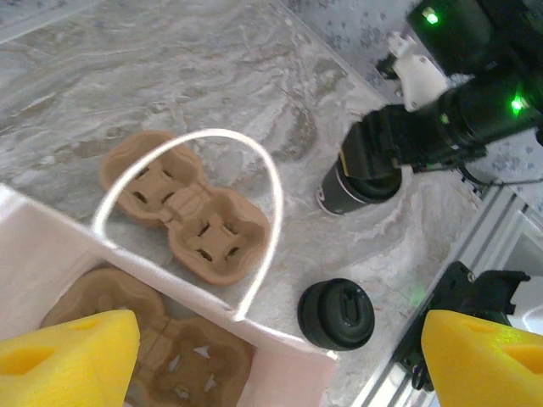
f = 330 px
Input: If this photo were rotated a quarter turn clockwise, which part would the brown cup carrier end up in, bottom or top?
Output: Top
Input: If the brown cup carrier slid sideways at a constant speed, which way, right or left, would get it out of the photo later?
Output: Right
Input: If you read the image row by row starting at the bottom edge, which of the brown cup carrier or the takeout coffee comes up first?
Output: The brown cup carrier
